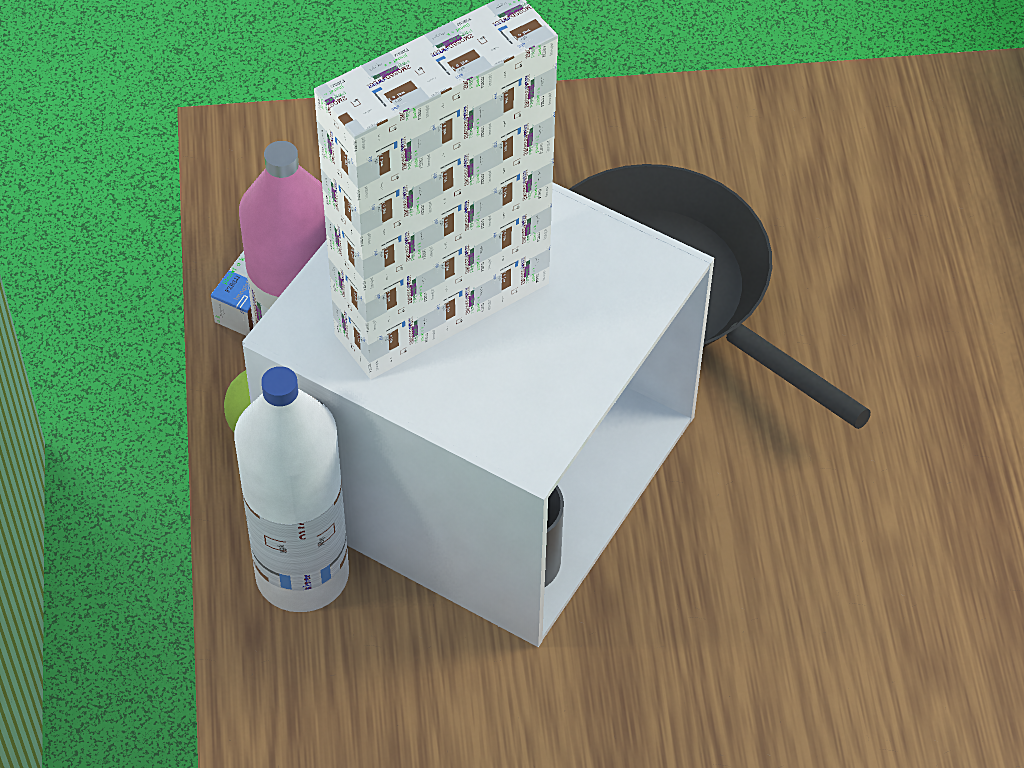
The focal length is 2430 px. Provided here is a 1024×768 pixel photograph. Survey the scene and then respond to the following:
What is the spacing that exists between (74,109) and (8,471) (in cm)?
83.4

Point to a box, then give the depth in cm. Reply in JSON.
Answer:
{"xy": [438, 181], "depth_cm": 194.1}

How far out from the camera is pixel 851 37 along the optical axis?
139.26 inches

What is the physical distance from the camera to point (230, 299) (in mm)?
2402

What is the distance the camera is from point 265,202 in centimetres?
219.0

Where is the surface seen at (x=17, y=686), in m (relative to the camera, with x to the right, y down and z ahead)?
(-0.552, 0.338, 2.708)

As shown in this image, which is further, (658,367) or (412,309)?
(658,367)

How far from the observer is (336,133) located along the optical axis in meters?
1.865

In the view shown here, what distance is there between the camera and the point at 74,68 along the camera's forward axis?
3.488 metres

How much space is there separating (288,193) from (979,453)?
72.1cm

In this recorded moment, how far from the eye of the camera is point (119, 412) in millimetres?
3145

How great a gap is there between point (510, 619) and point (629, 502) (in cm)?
18.0

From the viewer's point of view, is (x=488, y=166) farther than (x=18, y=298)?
No

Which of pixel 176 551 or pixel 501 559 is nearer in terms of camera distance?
pixel 501 559

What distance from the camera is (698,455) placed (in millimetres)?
2357

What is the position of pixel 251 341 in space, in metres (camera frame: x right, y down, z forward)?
(-0.227, -0.037, 2.118)

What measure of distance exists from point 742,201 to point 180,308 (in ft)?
3.356

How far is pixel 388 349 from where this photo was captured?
2.076m
